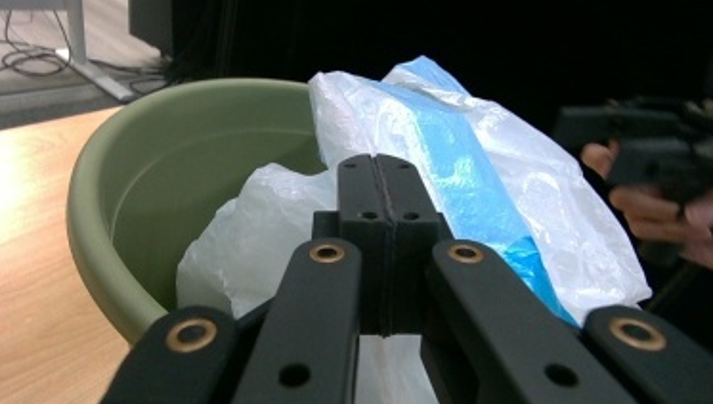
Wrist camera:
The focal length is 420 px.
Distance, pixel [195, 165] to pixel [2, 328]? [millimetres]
193 millimetres
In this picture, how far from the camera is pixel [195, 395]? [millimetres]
49 millimetres
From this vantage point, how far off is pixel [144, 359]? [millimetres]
55 millimetres
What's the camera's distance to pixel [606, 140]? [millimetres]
283 millimetres
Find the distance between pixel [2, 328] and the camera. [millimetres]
279 millimetres
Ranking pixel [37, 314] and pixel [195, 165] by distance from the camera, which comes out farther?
Pixel [37, 314]
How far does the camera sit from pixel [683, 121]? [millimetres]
255 millimetres
